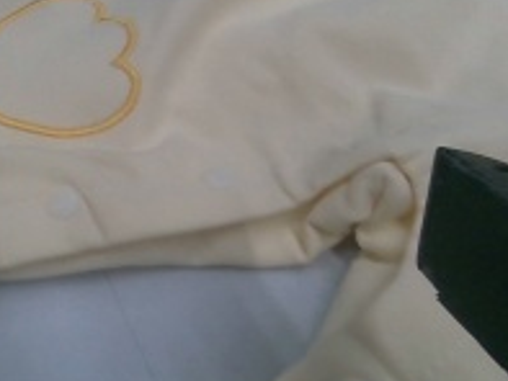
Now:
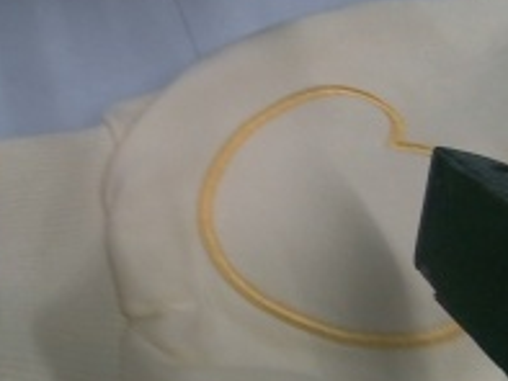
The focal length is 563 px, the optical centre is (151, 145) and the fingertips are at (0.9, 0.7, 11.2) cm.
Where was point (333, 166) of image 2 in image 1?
[58, 39]
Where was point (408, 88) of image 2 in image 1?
out of view
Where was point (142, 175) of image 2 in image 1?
out of view
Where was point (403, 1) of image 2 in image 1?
out of view
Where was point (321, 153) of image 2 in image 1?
[50, 34]
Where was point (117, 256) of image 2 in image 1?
out of view
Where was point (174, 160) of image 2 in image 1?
out of view
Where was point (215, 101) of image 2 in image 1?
out of view
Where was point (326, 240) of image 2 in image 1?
[52, 82]
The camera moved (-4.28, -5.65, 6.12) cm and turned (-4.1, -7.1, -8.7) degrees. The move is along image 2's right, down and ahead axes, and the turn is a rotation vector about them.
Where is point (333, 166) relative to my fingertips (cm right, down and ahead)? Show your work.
Match in image 1: (58, 39)
Lens distortion: small
With the camera's turn undone = (58, 39) rotated by (4.1, 7.1, 8.7) degrees = (148, -10)
Disparity in x = 148 − 333 = -185 px
Pixels from centre = 148 − 151 = -3 px
Depth = (focal length × move right − pixels from centre × move ahead) / disparity = (563 × (-4.28) − (-3) × 6.12) / (-185) = (-2409.64 − (-18.36)) / (-185) = -2391.28 / (-185) = 12.9 cm
Right of the camera = (x − centre x) × depth / focal length = (333 − 151) × 12.9 / 563 = 4.2 cm
Down from the camera = (y − centre y) × depth / focal length = (166 − 145) × 12.9 / 563 = 0.5 cm
From the fingertips = (right, down, depth) − fingertips = (4.2, 0.5, 12.9) − (0.9, 0.7, 11.2) = (3.3, -0.2, 1.7) cm
Between the fingers? no
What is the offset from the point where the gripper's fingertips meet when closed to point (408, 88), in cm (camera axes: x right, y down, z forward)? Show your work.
Match in image 1: out of view, so can't triangulate
Depth by eye ≈ 13.6 cm
Right of the camera = (x − centre x) × depth / focal length = (408 − 151) × 13.6 / 563 = 6.2 cm
Down from the camera = (y − centre y) × depth / focal length = (88 − 145) × 13.6 / 563 = -1.4 cm
From the fingertips = (right, down, depth) − fingertips = (6.2, -1.4, 13.6) − (0.9, 0.7, 11.2) = (5.3, -2.1, 2.4) cm
Between the fingers? no
